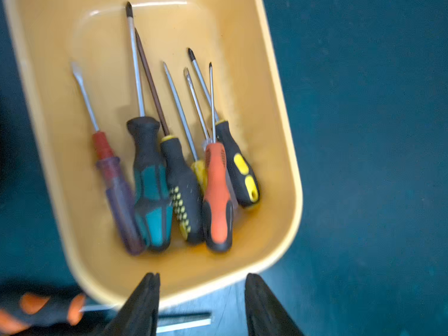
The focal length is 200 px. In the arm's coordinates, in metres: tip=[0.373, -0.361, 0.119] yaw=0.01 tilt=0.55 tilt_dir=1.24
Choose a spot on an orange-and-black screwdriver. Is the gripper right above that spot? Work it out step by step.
Orange-and-black screwdriver: pixel (19, 308)
Where the gripper would land: (185, 240)
Offset right in the image ≈ -0.129 m
Offset up in the image ≈ -0.046 m
Image right, in the arm's axes = (cos(yaw), sin(yaw)) = (cos(0.01), sin(0.01)) = (1.000, 0.010)
Image up, in the arm's axes = (-sin(yaw), cos(yaw)) = (-0.010, 1.000)
Move = offset right × image right + offset up × image up = -0.129 × (1.000, 0.010) + (-0.046) × (-0.010, 1.000) = (-0.129, -0.047) m
Target = tip + move = (0.373, -0.361) + (-0.129, -0.047) = (0.244, -0.408) m
Distance to move = √((-0.129)² + (-0.047)²) = 0.137 m
Lined up (within 0.02 m)? 0.137 ≥ 0.02, so no
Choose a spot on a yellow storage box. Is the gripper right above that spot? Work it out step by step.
Yellow storage box: pixel (294, 192)
Where the gripper would land: (185, 240)
Offset right in the image ≈ 0.077 m
Offset up in the image ≈ 0.040 m
Image right, in the arm's axes = (cos(yaw), sin(yaw)) = (cos(0.01), sin(0.01)) = (1.000, 0.010)
Image up, in the arm's axes = (-sin(yaw), cos(yaw)) = (-0.010, 1.000)
Move = offset right × image right + offset up × image up = 0.077 × (1.000, 0.010) + 0.040 × (-0.010, 1.000) = (0.077, 0.041) m
Target = tip + move = (0.373, -0.361) + (0.077, 0.041) = (0.450, -0.320) m
Distance to move = √(0.077² + 0.041²) = 0.087 m
Lined up (within 0.02 m)? 0.087 ≥ 0.02, so no
